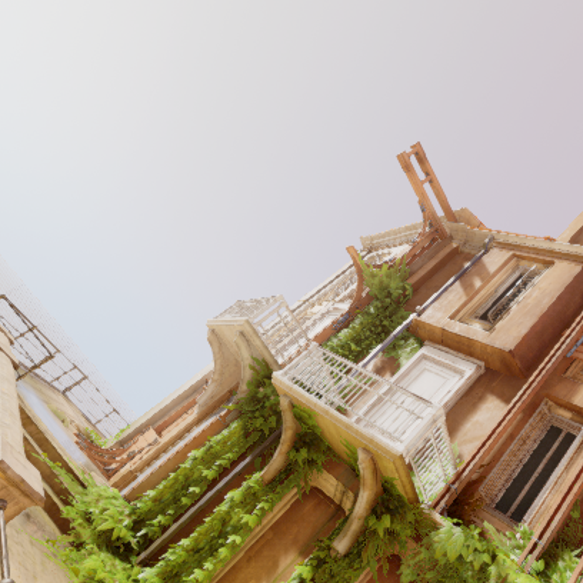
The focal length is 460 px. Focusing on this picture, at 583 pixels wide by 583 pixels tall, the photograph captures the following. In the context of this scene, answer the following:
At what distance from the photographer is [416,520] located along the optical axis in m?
7.39

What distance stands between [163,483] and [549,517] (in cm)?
777

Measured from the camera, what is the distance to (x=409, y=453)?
709 centimetres

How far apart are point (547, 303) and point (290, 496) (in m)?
7.33

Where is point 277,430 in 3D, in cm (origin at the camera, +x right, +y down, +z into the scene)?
(-24, 317, 1038)

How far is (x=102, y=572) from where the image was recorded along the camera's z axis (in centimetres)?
784

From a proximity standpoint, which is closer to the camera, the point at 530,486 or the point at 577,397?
the point at 530,486

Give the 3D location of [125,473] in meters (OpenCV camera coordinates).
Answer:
(-4.28, 4.86, 12.70)

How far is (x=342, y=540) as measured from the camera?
24.7 feet

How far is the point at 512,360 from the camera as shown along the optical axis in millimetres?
9398

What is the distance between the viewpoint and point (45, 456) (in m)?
9.58

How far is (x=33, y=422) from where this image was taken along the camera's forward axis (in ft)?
33.4

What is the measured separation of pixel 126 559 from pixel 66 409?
8.94 meters

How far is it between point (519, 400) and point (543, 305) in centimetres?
278

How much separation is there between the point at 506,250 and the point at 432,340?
3.83 m

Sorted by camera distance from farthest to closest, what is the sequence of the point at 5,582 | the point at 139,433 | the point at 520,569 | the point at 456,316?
1. the point at 139,433
2. the point at 456,316
3. the point at 520,569
4. the point at 5,582

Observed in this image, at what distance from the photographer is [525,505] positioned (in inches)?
304

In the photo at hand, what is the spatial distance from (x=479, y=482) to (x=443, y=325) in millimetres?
4133

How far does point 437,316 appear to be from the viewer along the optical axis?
11.4 meters

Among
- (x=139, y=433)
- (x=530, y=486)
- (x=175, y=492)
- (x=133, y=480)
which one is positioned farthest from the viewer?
(x=139, y=433)

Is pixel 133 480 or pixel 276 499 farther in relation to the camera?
pixel 133 480

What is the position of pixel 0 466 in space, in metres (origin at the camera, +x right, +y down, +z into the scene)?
(-2.25, 1.40, 3.94)
